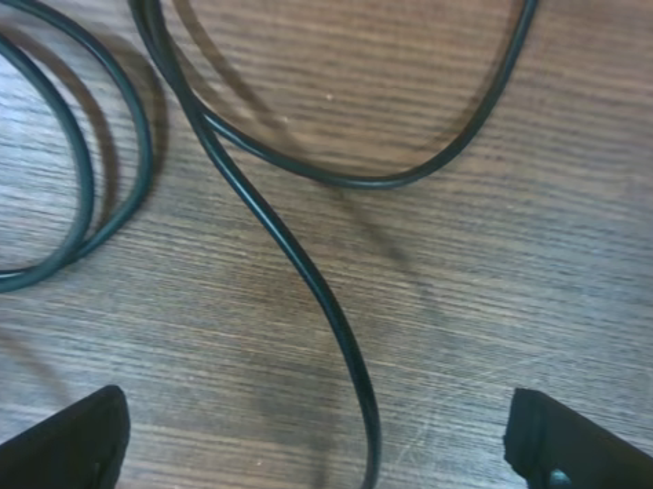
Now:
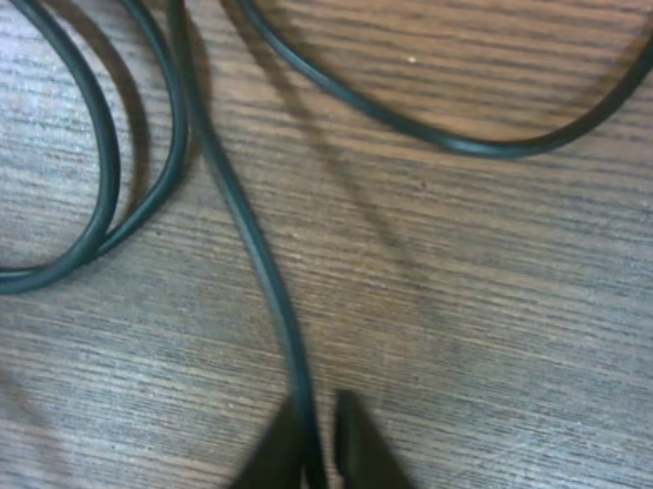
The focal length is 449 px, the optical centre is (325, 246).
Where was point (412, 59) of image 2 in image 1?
[329, 96]
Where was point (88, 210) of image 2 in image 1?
[66, 219]
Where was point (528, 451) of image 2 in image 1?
[432, 403]
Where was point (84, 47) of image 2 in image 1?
[58, 83]
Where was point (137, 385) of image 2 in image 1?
[110, 364]
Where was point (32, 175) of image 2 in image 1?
[15, 190]
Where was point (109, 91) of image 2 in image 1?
[81, 120]
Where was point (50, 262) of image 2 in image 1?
[34, 265]
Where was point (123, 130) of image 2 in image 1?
[94, 152]
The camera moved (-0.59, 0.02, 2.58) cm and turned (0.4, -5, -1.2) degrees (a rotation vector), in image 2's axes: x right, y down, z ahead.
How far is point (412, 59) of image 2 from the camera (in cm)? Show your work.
Same point in image 1: (329, 96)
Lens distortion: small
With the camera's turn undone = (329, 96) rotated by (-0.4, 5, 1.2) degrees = (371, 99)
Shift in x = 371 - 412 = -41 px
Pixels from centre = 371 - 325 = 46 px
Depth = (focal length × move right - pixels from centre × move ahead) / shift = (449 × (-0.59) - 46 × 2.58) / (-41) = (-264.91 - 118.68) / (-41) = -383.59 / (-41) = 9.4 cm
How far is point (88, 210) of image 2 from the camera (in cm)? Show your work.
Same point in image 1: (66, 219)
Lens distortion: small
With the camera's turn undone = (66, 219) rotated by (-0.4, 5, 1.2) degrees = (116, 218)
Shift in x = 116 - 88 = 28 px
Pixels from centre = 116 - 325 = -209 px
Depth = (focal length × move right - pixels from centre × move ahead) / shift = (449 × (-0.59) - (-209) × 2.58) / 28 = (-264.91 - (-539.22)) / 28 = 274.31 / 28 = 9.8 cm
